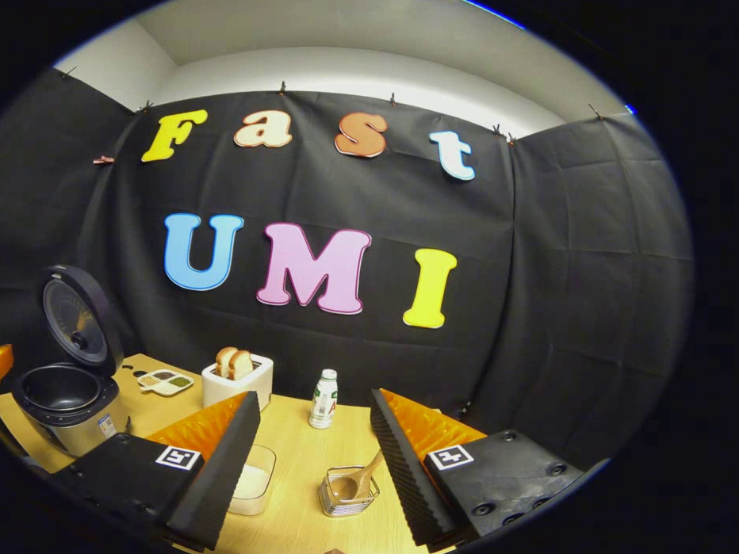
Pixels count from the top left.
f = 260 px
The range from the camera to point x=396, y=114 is 96 cm.
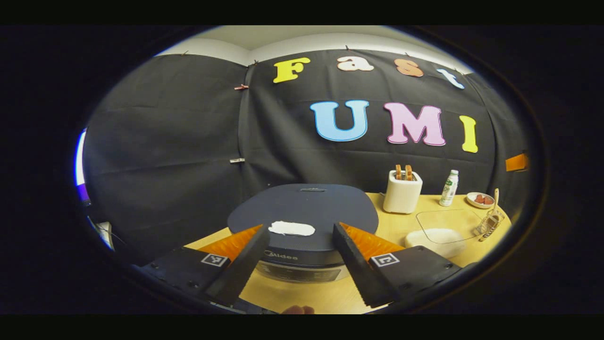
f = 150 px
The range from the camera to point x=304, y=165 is 88 cm.
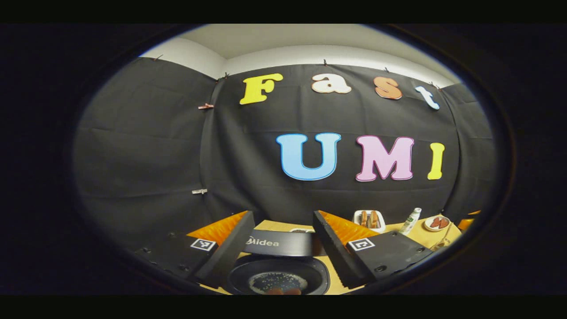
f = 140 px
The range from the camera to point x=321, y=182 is 72 cm.
